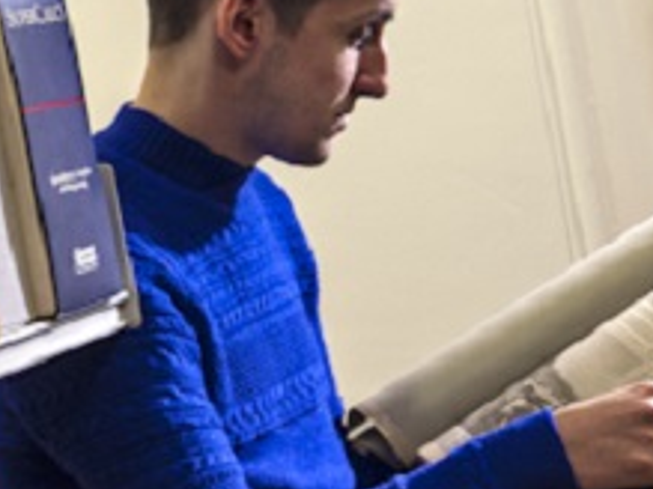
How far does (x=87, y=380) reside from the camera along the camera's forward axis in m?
2.03

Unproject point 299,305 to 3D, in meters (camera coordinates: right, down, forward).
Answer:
(-0.02, 0.05, 2.30)

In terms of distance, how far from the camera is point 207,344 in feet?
7.03

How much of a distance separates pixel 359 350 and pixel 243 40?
246 centimetres

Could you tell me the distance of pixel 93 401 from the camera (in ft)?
6.64

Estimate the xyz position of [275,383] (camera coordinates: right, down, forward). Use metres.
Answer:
(-0.04, 0.11, 2.21)

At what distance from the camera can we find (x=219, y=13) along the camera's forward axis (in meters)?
2.23

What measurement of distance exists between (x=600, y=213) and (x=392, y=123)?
359 mm

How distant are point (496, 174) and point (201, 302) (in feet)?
8.01

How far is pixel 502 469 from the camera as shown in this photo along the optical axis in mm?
2020

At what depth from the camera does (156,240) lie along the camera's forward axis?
7.08 feet

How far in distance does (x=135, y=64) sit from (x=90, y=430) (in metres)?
2.70

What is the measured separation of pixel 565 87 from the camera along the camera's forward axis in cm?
451

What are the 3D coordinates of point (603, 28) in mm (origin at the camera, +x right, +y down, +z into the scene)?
(441, -348, 4616)

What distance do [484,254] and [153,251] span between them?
2.48 meters

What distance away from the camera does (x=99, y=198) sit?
6.67 feet

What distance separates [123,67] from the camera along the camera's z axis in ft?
15.5

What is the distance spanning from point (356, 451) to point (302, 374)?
0.15 metres
